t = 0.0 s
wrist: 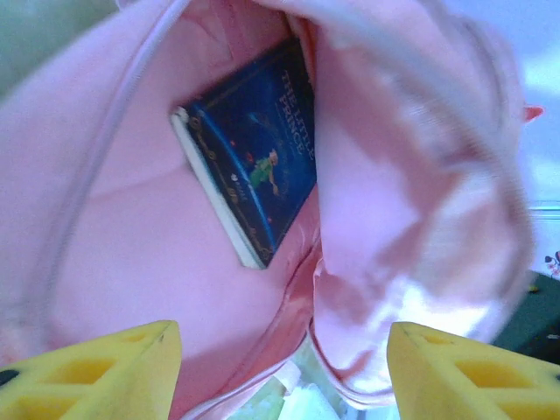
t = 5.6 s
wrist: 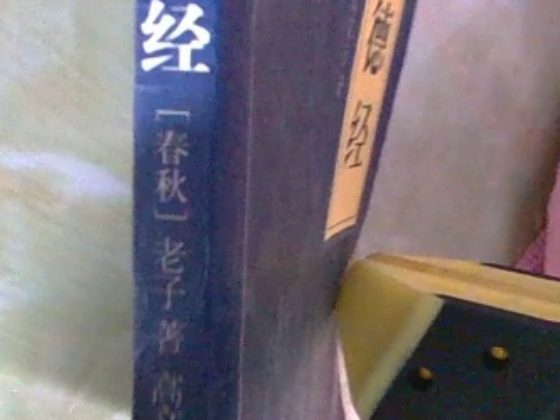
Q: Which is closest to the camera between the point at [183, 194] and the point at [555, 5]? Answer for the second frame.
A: point at [183, 194]
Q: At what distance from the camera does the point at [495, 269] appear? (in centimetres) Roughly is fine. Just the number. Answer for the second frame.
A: 18
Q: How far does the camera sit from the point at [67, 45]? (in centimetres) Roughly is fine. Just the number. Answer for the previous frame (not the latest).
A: 21
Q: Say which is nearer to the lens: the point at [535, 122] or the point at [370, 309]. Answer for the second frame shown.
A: point at [370, 309]
